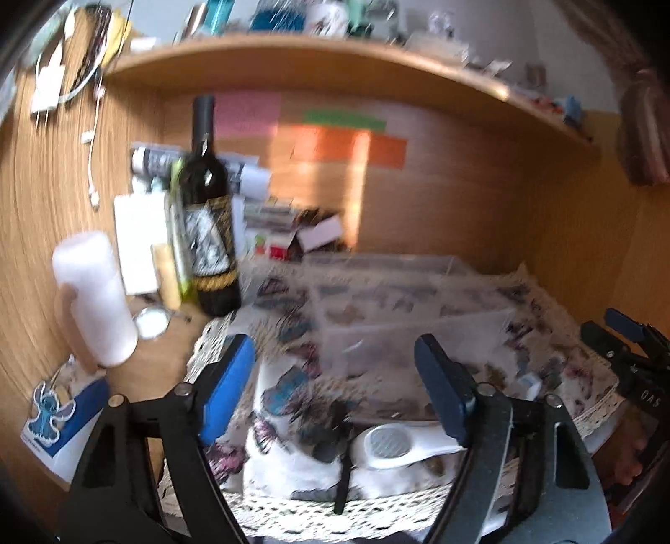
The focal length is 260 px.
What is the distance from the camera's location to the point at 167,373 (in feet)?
0.745

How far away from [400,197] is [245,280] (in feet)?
1.059

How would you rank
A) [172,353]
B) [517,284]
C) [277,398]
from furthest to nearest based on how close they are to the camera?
[517,284] > [172,353] > [277,398]

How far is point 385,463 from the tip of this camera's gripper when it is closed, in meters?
0.116

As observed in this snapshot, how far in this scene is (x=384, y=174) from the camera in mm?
451

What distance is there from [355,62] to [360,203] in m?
0.280

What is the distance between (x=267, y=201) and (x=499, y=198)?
1.622 feet

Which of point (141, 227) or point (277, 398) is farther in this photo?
point (141, 227)

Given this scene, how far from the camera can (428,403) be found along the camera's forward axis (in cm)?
23.1

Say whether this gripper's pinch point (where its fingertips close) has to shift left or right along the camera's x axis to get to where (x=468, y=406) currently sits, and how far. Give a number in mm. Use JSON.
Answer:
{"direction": "right", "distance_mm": 41}

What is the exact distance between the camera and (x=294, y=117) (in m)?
0.387

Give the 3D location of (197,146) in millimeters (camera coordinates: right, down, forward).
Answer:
(-160, -144, 242)

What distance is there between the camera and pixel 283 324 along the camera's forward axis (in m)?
0.319

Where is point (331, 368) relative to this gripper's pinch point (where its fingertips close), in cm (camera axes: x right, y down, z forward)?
(-0.4, 6.8, 12.5)

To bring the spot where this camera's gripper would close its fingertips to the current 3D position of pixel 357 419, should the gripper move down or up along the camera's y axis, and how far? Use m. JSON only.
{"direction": "down", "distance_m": 0.102}

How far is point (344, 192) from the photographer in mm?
461

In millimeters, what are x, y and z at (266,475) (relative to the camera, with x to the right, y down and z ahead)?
(-54, 159, 147)

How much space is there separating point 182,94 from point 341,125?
1.011ft

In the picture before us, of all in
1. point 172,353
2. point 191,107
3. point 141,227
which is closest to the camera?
point 172,353

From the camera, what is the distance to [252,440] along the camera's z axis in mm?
169

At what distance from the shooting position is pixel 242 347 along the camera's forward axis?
10.0 centimetres

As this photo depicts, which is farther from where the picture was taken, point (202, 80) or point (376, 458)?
point (202, 80)

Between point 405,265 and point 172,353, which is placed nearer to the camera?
point 172,353

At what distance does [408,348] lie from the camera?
10.35 inches

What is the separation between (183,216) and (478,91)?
0.381 meters

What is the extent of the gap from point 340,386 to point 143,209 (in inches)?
13.46

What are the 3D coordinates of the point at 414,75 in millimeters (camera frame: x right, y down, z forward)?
(91, -226, 225)
